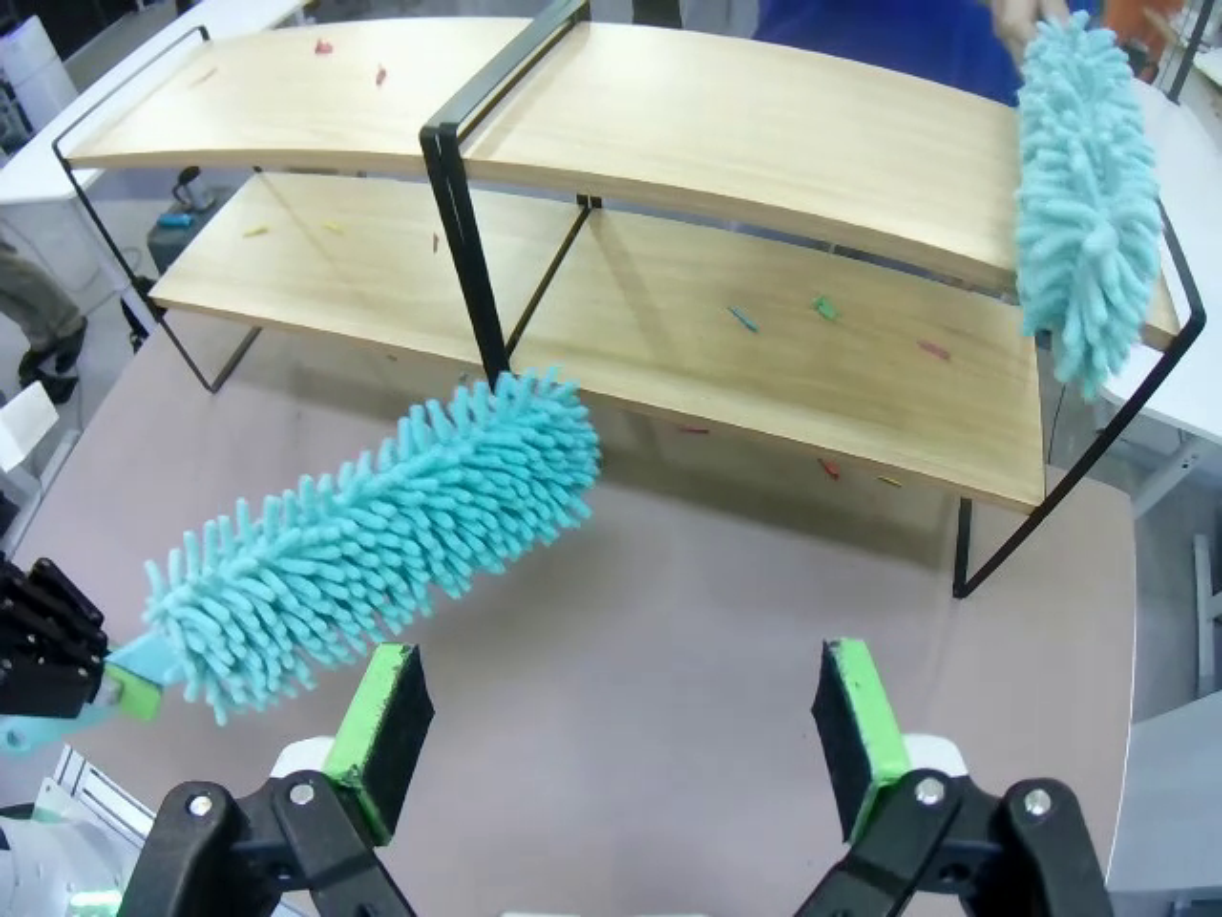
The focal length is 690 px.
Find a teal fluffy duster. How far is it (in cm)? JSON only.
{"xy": [382, 547], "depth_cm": 34.7}
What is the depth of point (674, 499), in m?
0.611
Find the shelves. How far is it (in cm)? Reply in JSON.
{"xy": [762, 134], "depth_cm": 33.3}
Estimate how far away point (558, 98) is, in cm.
35.6
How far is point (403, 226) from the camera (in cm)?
58.5
